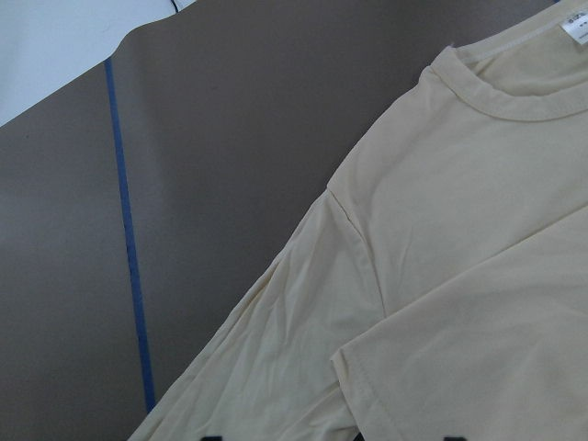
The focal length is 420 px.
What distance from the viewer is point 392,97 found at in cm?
33.2

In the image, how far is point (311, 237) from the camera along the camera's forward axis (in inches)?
12.38

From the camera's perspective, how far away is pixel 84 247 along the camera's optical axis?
0.42 metres

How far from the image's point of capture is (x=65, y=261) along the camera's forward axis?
429mm

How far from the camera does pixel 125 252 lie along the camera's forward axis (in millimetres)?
400

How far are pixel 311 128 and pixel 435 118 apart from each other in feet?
0.32

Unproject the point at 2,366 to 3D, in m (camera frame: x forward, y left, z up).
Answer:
(0.427, 0.296, -0.149)

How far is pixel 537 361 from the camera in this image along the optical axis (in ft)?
0.81

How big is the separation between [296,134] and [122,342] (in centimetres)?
23.7

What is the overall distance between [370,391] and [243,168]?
205 millimetres

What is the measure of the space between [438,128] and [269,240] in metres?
0.15

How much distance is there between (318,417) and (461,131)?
222 millimetres

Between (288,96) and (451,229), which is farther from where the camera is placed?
(288,96)

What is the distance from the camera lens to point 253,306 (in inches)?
12.95

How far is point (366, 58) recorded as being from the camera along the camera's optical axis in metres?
0.35

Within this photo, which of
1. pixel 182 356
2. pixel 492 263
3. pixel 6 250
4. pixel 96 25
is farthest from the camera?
pixel 96 25

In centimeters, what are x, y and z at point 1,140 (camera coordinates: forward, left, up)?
(53.1, 36.9, 9.9)

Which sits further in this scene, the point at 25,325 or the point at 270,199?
the point at 25,325

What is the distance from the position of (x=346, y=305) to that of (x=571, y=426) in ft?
0.47

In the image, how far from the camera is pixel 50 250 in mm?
443

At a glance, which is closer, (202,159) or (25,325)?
(202,159)

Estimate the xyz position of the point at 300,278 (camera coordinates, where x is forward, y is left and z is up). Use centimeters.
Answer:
(31.6, -0.4, -4.4)

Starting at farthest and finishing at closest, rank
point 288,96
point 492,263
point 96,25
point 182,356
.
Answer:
point 96,25 > point 288,96 > point 182,356 > point 492,263
